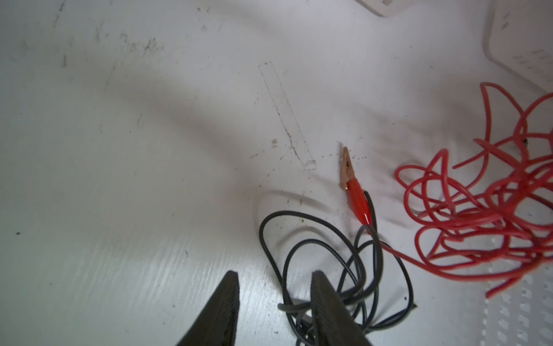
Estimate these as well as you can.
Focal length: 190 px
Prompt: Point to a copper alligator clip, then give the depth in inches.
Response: <347, 174>, 6.4 inches

